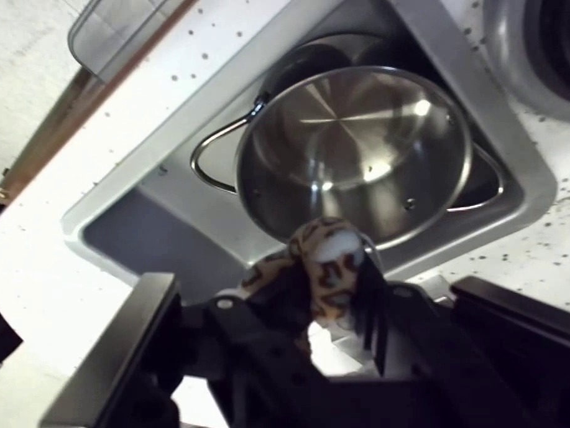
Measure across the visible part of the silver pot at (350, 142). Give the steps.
True size ≈ 14.4 cm
Opposite edges: (199, 143), (470, 164)
Apparent size = √((470 - 199)² + (164 - 143)²) = 272 px
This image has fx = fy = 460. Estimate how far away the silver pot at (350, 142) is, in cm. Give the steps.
Depth = focal length × true size / apparent size = 460 × 14.4 / 272 = 24.4 cm
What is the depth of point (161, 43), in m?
0.20
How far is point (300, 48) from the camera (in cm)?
20.2
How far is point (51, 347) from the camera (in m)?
0.40
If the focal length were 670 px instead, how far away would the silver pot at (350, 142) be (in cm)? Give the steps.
Depth = focal length × true size / apparent size = 670 × 14.4 / 272 = 35.5 cm
